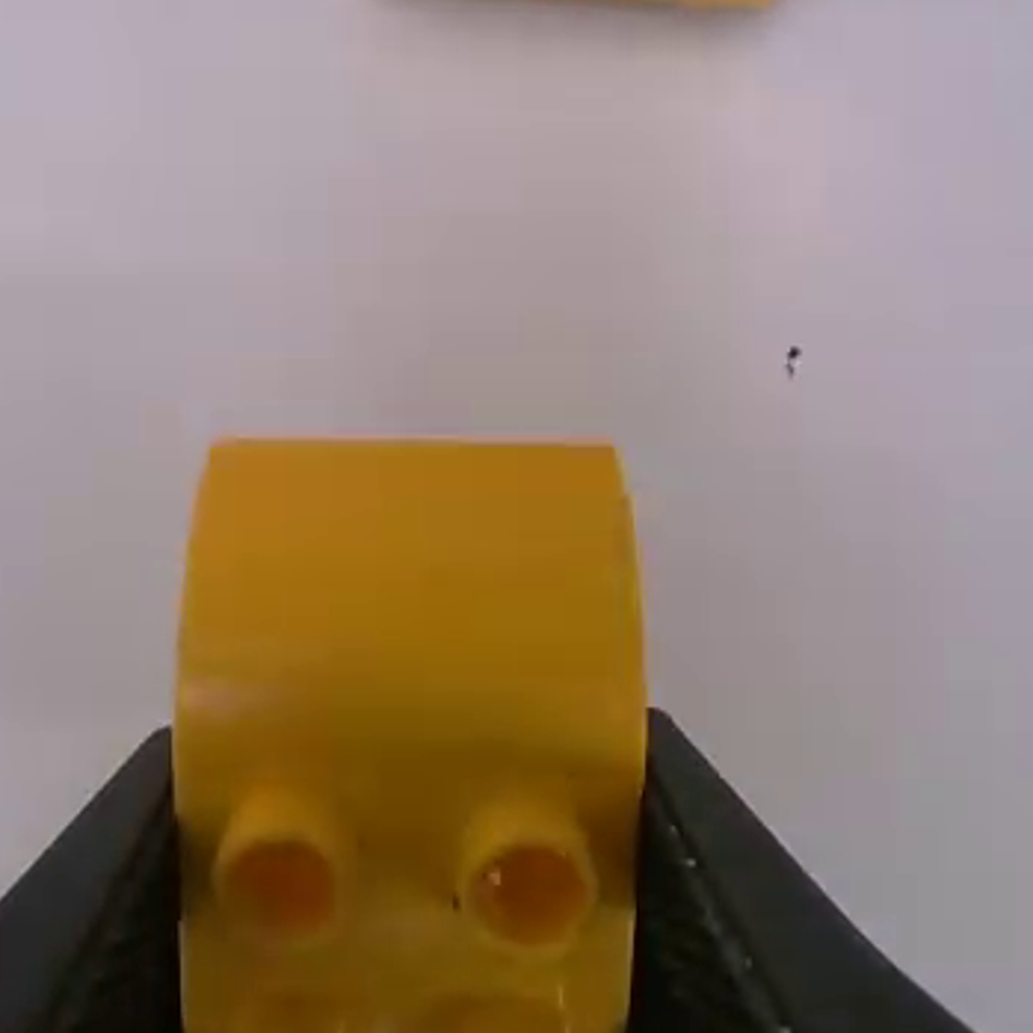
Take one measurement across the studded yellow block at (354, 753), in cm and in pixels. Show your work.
Real size ≈ 3.2 cm
Edges: (176, 753), (643, 753)
Apparent size = 643 - 176 = 467 px
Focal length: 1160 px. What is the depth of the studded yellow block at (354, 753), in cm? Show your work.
Distance = focal length · real size / apparent size = 1160 · 3.2 / 467 = 7.9 cm
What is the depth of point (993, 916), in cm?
15.5
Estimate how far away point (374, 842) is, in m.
0.078
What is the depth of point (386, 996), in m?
0.079
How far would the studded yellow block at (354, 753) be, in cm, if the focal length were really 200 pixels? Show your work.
Distance = focal length · real size / apparent size = 200 · 3.2 / 467 = 1.4 cm
